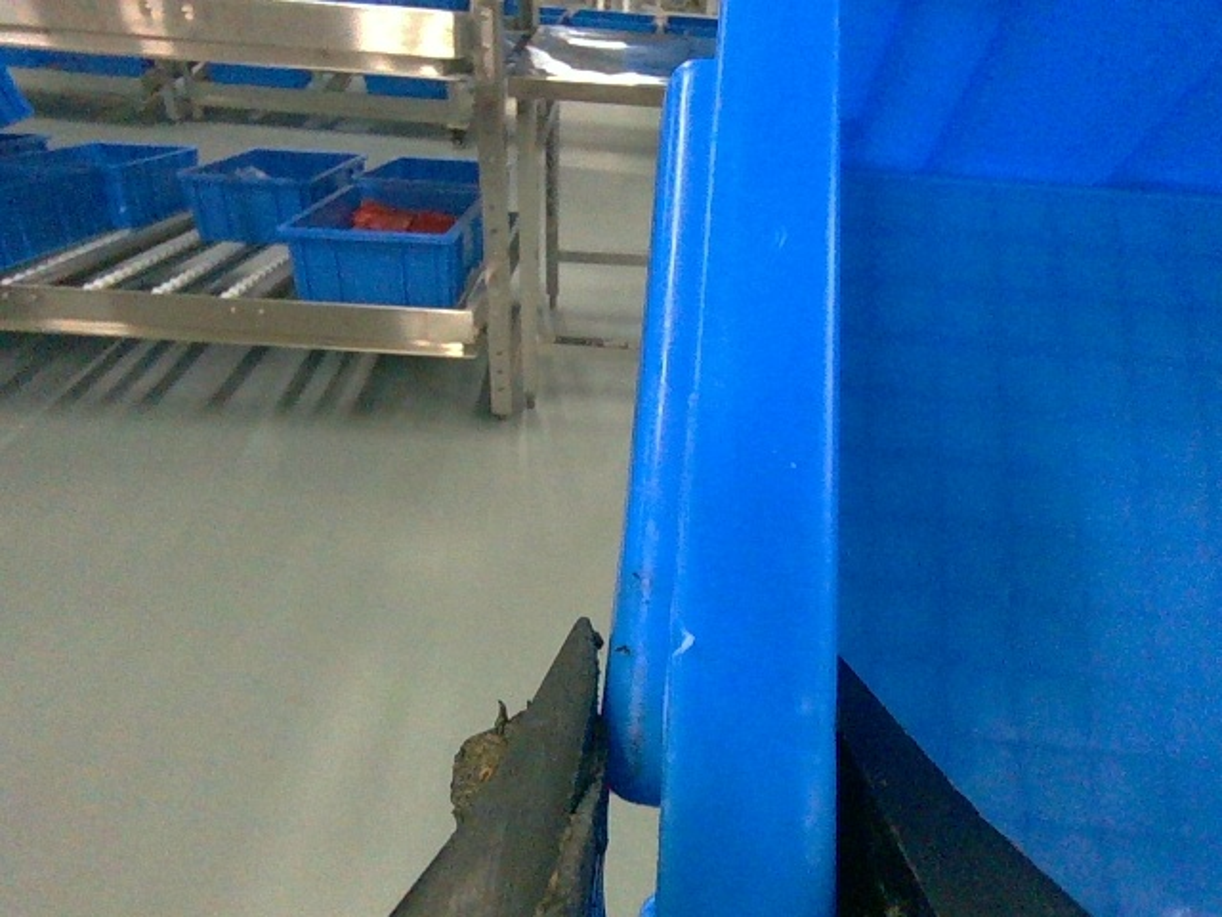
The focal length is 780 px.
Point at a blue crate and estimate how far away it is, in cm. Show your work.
Location: (340, 266)
Endpoints: (289, 245), (480, 245)
Apparent size = 480 - 289 = 191 px
Physical size ~ 39.0 cm
Distance = focal length * physical size / apparent size = 780 * 39.0 / 191 = 159.3 cm
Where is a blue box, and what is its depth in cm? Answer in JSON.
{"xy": [138, 172], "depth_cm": 205.4}
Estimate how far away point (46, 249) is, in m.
1.786
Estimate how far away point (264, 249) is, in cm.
201.9
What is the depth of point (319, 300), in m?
1.619
